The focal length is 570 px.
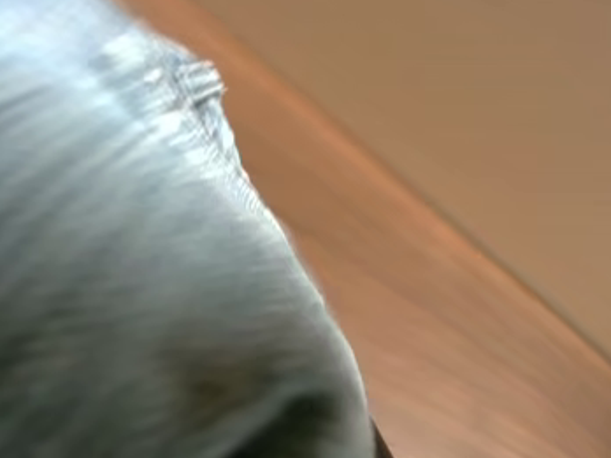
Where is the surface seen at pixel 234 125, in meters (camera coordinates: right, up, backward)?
(-0.048, 0.070, -0.387)

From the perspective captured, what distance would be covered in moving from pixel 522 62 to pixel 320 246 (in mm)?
178

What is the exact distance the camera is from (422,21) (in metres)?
0.344

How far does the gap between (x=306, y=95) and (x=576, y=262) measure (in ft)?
0.945

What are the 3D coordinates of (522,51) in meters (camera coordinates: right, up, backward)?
(0.130, 0.106, -0.340)

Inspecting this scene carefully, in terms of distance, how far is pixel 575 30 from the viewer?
0.320 m

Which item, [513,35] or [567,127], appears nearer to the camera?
[513,35]

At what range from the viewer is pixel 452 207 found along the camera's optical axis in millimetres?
494

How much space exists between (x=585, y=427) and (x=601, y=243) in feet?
0.733

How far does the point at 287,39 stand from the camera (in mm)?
386

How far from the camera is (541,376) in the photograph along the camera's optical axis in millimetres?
550

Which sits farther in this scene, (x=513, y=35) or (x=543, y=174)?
(x=543, y=174)

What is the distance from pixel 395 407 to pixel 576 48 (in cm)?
26.7

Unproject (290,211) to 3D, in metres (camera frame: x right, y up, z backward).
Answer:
(-0.010, 0.012, -0.399)

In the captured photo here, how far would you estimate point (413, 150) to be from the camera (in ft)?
1.454

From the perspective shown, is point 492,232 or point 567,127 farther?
point 492,232

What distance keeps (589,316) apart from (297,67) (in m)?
0.404

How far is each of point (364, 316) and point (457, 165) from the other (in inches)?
5.49

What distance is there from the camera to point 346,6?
34.9 cm

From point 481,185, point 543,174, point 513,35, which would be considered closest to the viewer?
point 513,35

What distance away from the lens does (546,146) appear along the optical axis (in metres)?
0.400

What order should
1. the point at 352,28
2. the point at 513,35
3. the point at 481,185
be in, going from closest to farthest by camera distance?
the point at 513,35, the point at 352,28, the point at 481,185

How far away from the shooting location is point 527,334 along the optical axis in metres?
0.553
